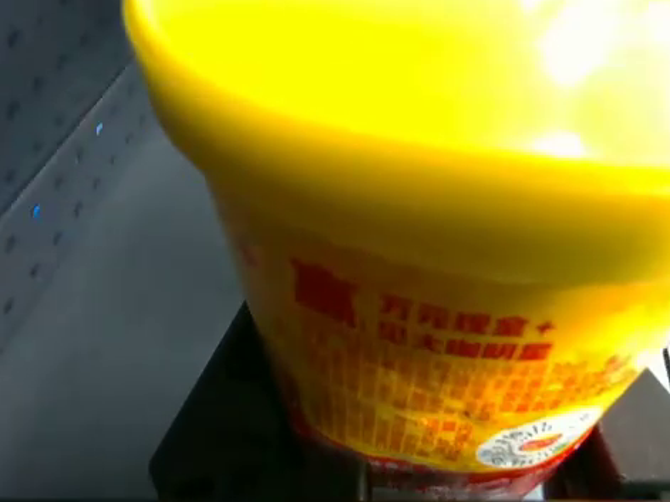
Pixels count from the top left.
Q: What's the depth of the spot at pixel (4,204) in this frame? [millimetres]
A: 276 millimetres
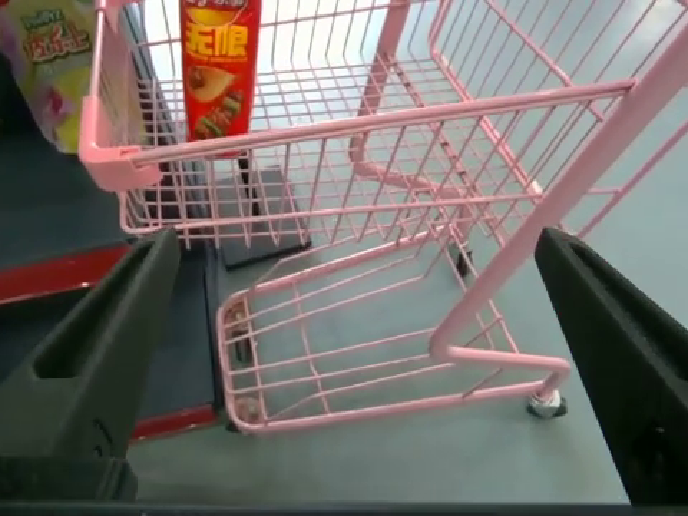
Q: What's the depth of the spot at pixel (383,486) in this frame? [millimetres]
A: 880 millimetres
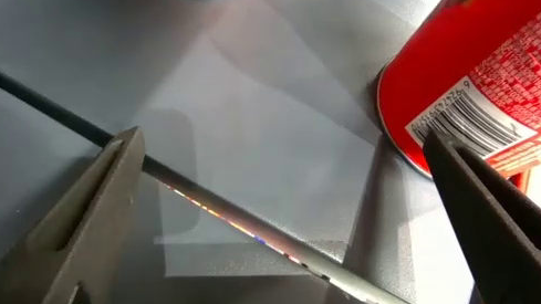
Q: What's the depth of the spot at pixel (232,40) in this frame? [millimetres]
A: 153 millimetres
